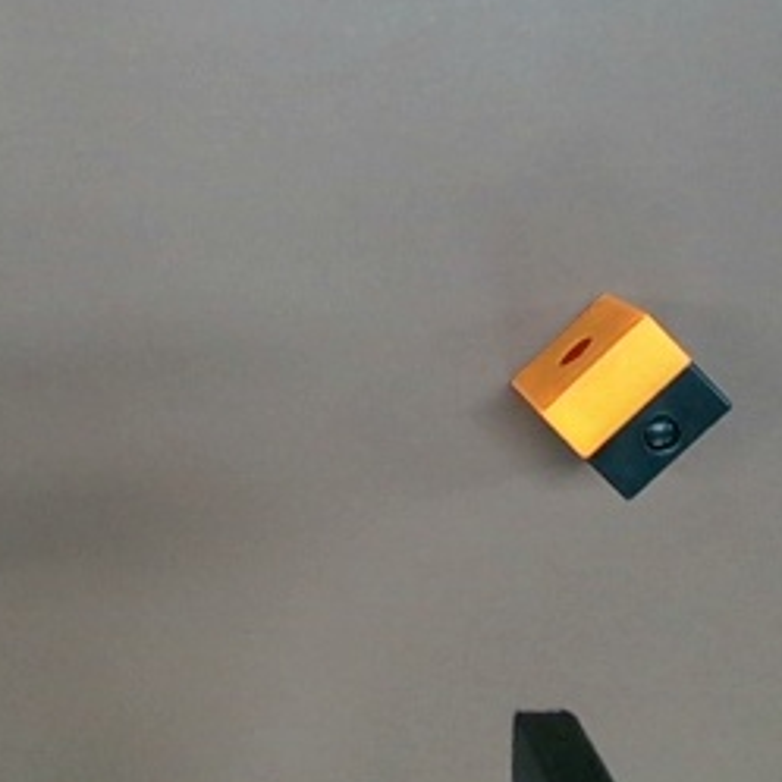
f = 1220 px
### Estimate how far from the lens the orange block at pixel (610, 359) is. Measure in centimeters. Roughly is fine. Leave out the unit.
60

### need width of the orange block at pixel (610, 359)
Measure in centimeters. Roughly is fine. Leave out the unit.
7

